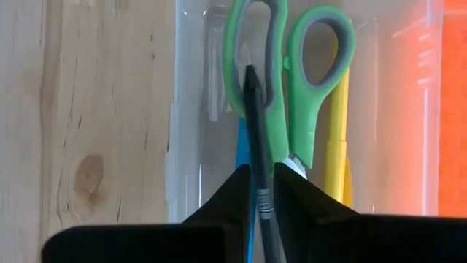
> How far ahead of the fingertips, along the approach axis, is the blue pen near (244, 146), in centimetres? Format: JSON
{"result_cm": 1.8}
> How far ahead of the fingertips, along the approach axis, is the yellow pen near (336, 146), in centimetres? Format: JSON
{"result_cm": 3.0}
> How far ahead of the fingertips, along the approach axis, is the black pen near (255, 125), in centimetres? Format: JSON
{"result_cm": 1.1}
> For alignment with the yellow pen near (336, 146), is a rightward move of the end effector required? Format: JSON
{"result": true}
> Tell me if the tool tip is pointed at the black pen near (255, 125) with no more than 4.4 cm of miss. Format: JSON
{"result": true}
